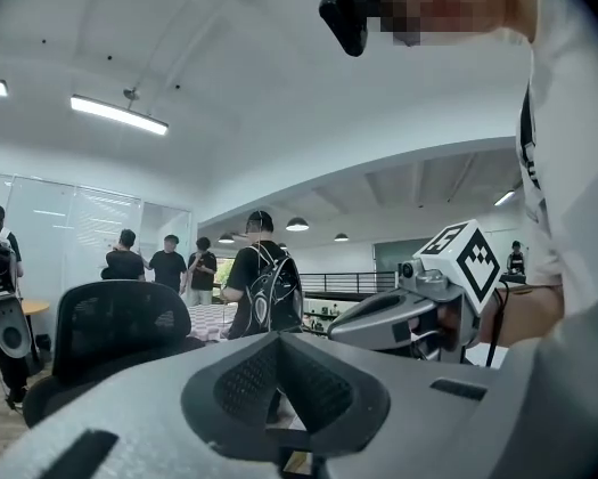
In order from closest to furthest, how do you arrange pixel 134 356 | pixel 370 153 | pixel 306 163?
pixel 134 356, pixel 370 153, pixel 306 163

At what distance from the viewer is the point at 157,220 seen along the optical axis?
2541 mm

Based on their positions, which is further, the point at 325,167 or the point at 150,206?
the point at 150,206

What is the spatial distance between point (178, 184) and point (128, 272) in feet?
6.71

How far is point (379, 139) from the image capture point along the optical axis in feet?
4.72

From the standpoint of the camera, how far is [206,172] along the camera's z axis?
3.29 meters

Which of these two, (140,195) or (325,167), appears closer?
(325,167)

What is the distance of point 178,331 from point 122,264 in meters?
2.14

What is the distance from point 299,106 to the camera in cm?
200.8

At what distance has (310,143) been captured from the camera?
1869 mm

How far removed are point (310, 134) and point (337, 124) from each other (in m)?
0.34

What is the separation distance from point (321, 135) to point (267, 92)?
4.398 feet

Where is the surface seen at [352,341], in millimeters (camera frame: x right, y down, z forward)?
(50, 91, 139)

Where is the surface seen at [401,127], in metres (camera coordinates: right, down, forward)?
(0.944, -1.019, 1.331)

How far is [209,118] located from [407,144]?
3.03 metres

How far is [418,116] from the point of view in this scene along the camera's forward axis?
1.24m

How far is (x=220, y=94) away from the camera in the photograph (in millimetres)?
2080

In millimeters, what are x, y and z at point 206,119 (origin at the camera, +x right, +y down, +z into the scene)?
(-1565, -2166, 2473)

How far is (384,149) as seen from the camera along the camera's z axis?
1413 mm

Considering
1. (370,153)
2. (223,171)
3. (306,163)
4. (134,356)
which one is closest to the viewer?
(134,356)

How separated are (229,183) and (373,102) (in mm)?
2334

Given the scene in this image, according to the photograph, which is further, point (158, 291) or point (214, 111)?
point (214, 111)

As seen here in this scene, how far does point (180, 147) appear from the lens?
288.8 centimetres
